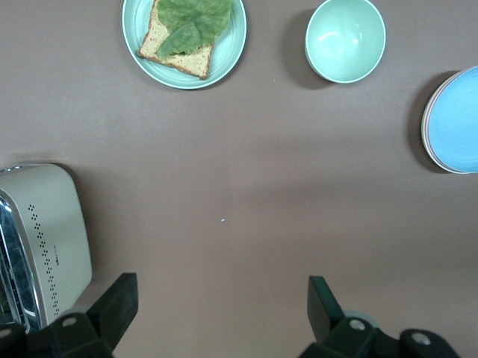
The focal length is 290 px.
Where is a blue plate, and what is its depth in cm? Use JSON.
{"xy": [456, 118], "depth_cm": 54.8}
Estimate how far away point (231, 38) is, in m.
0.489
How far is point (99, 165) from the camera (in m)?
0.516
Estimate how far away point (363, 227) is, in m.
0.590
